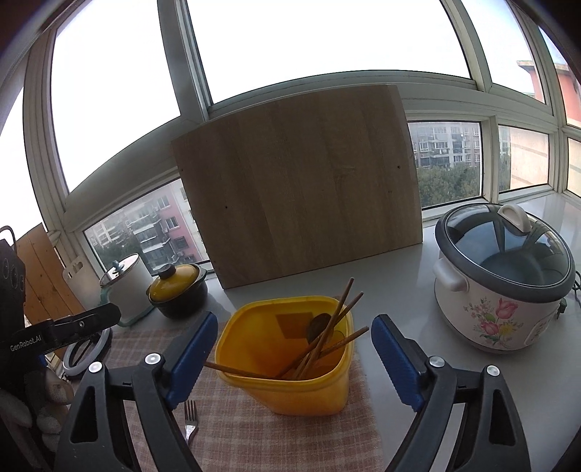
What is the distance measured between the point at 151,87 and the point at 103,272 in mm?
749

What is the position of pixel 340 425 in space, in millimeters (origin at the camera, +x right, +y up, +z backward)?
(64, -232, -228)

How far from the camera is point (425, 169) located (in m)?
0.577

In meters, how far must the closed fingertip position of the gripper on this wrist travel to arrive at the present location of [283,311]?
0.156

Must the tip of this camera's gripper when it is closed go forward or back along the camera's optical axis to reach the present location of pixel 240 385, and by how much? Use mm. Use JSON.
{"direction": "forward", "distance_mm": 55}

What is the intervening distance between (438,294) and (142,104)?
845mm

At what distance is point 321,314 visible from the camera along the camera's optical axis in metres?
0.269

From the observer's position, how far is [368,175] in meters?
0.468

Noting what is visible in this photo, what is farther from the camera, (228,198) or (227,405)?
(228,198)

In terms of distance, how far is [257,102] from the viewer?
0.460 meters

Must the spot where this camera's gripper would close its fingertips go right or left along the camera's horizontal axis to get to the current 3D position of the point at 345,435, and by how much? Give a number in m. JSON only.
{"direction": "right", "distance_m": 0.068}

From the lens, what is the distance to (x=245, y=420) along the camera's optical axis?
0.260m

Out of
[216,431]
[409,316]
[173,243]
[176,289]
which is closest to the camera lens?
[216,431]

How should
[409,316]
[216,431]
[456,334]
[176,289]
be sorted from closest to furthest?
[216,431] < [456,334] < [409,316] < [176,289]

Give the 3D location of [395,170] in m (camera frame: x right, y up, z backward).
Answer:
(0.243, 0.193, -0.462)

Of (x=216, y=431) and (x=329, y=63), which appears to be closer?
(x=216, y=431)

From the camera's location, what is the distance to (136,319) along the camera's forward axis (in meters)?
0.533

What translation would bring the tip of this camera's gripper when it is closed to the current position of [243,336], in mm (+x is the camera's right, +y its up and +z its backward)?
(-65, -73, -142)

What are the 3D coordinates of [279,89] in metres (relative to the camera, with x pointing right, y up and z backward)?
(-0.032, 0.409, -0.450)

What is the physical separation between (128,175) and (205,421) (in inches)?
24.86

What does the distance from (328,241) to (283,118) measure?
30.5 centimetres

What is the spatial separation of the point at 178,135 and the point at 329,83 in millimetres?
399

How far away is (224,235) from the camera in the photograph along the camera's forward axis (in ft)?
1.726

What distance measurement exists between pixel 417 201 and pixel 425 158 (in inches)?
8.01

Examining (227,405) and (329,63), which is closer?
(227,405)

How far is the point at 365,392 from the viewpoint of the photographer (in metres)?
0.259

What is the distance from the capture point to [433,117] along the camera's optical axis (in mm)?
464
